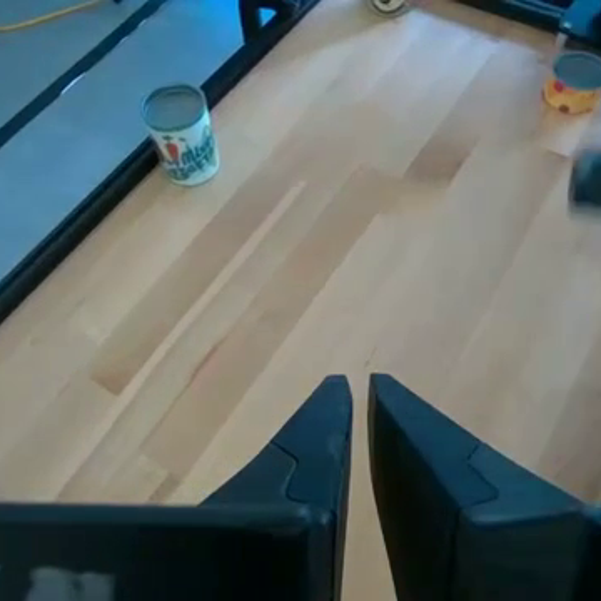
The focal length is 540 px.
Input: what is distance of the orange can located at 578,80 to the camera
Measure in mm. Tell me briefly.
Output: The orange can located at 578,80 is at a depth of 597 mm.
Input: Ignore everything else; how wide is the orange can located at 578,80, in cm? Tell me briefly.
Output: The width across the orange can located at 578,80 works out to 5.6 cm.
